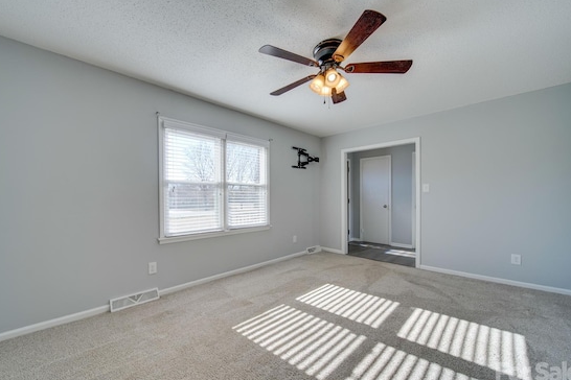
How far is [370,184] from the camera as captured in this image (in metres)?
6.18

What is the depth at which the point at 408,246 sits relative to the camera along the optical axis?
5.57 meters

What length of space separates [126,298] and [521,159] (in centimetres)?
493

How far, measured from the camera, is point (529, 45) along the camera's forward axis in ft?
7.43

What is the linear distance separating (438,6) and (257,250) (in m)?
3.38

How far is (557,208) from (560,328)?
1.55 metres

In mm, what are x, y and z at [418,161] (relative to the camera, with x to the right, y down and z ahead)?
(2087, -432, 4025)

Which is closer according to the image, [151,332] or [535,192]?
[151,332]

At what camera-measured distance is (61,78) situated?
2.09 meters

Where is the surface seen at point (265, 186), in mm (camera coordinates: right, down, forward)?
(-367, -40, 3989)

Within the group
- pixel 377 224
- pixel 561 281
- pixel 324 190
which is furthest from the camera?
pixel 377 224

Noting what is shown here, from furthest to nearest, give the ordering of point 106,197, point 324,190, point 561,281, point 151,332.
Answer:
1. point 324,190
2. point 561,281
3. point 106,197
4. point 151,332

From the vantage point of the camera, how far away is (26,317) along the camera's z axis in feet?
5.94

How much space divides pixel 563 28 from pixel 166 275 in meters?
4.20

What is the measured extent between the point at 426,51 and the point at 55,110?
3330 millimetres

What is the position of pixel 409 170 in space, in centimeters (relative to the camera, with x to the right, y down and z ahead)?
(273, -40, 564)

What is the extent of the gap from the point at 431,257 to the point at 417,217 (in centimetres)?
63

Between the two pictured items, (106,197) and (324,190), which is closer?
(106,197)

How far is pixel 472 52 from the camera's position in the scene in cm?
232

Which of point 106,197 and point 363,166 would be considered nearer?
point 106,197

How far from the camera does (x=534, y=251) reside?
123 inches

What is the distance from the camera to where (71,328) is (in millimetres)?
1908

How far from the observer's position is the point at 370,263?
13.7ft
